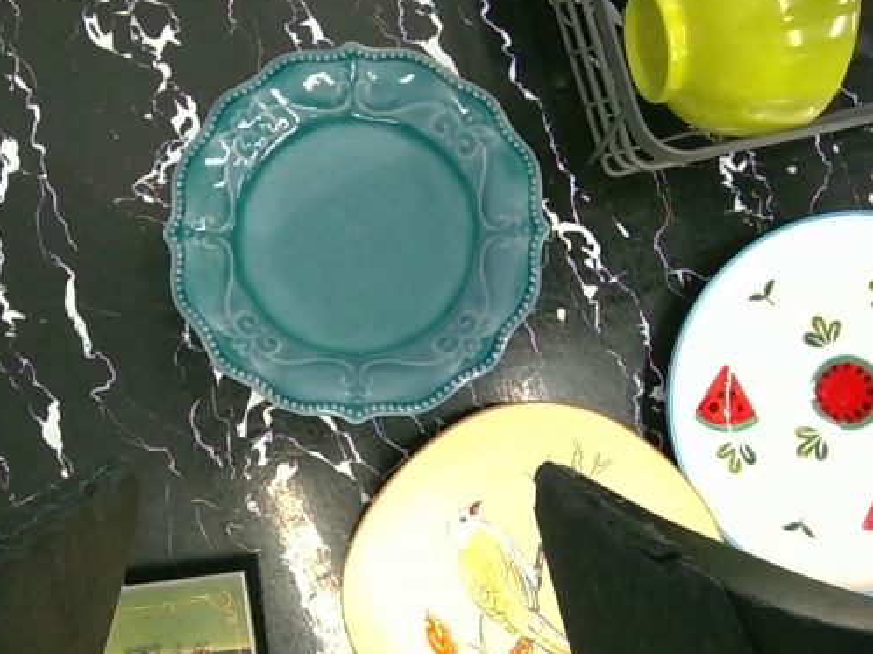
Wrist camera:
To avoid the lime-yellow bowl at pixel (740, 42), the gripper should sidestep left.
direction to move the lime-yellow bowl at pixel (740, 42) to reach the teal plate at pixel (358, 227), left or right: left
